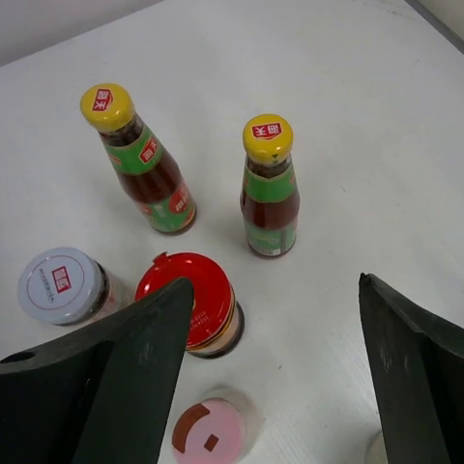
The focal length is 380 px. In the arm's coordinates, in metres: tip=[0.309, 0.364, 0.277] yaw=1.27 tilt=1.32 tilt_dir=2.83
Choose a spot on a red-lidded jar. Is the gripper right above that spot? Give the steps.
Red-lidded jar: at (217, 319)
Where the gripper would land: (274, 364)
Gap right in the image ≈ -0.039 m
Gap up in the image ≈ 0.014 m
Image right, in the arm's axes = (cos(yaw), sin(yaw)) = (cos(1.27), sin(1.27)) = (0.296, 0.955)
Image up, in the arm's axes = (-sin(yaw), cos(yaw)) = (-0.955, 0.296)
Move = gap right * image right + gap up * image up = -0.039 * (0.296, 0.955) + 0.014 * (-0.955, 0.296) = (-0.025, -0.033) m
Goal = tip + move = (0.309, 0.364) + (-0.025, -0.033) = (0.284, 0.331) m
Distance to move = sqrt((-0.025)^2 + (-0.033)^2) = 0.041 m
Lined up (within 0.02 m)? 0.041 >= 0.02, so no
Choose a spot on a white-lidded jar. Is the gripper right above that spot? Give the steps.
White-lidded jar: at (65, 289)
Where the gripper would land: (274, 364)
Gap right in the image ≈ -0.164 m
Gap up in the image ≈ 0.044 m
Image right, in the arm's axes = (cos(yaw), sin(yaw)) = (cos(1.27), sin(1.27)) = (0.296, 0.955)
Image up, in the arm's axes = (-sin(yaw), cos(yaw)) = (-0.955, 0.296)
Move = gap right * image right + gap up * image up = -0.164 * (0.296, 0.955) + 0.044 * (-0.955, 0.296) = (-0.091, -0.144) m
Goal = tip + move = (0.309, 0.364) + (-0.091, -0.144) = (0.218, 0.220) m
Distance to move = sqrt((-0.091)^2 + (-0.144)^2) = 0.170 m
Lined up (within 0.02 m)? 0.170 >= 0.02, so no
